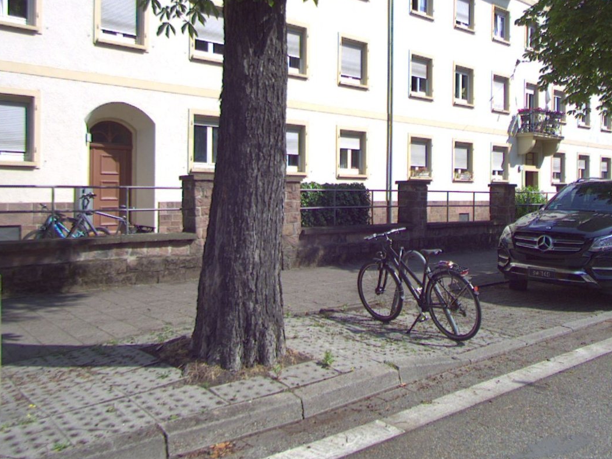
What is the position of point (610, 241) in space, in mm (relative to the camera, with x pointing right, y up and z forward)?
(4052, -149, 7668)

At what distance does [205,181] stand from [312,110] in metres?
4.51

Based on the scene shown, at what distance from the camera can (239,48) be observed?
14.5ft

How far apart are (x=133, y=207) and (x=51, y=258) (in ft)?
4.53

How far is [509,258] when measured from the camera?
851 centimetres

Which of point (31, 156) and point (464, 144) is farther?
point (464, 144)

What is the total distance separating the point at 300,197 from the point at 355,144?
9.04m

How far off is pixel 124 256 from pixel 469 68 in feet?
62.8

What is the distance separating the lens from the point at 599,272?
7.58 meters

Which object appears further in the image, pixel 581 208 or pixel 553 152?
pixel 553 152

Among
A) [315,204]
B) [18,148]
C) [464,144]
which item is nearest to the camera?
[315,204]

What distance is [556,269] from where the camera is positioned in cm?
791

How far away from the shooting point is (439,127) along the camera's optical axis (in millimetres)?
22422

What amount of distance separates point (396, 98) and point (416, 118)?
1.29m

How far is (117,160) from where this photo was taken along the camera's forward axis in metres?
15.1

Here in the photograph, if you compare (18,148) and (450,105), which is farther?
(450,105)

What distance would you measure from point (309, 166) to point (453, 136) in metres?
7.65

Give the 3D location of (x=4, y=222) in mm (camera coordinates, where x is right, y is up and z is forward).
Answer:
(-6663, 161, 12900)

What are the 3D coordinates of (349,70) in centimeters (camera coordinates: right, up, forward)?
(150, 522, 1946)

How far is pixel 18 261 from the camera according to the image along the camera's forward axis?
7.57m

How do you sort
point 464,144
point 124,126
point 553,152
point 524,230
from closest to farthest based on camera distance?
1. point 524,230
2. point 124,126
3. point 464,144
4. point 553,152

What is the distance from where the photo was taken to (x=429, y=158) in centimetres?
2228

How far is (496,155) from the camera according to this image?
25.2m
